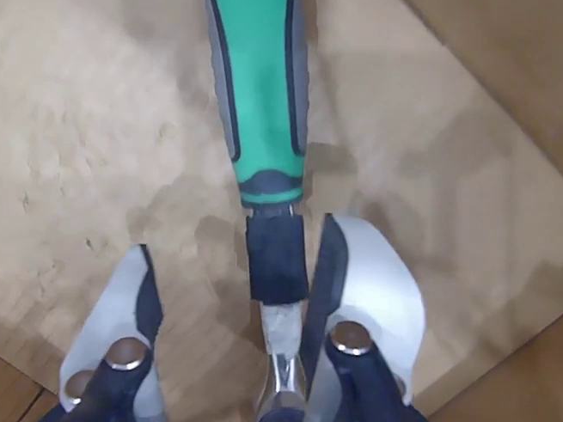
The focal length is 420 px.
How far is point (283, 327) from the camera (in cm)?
15.3
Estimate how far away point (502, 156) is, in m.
0.15
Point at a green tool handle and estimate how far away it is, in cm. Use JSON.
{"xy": [257, 22], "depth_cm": 11.4}
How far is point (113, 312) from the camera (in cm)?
9.9
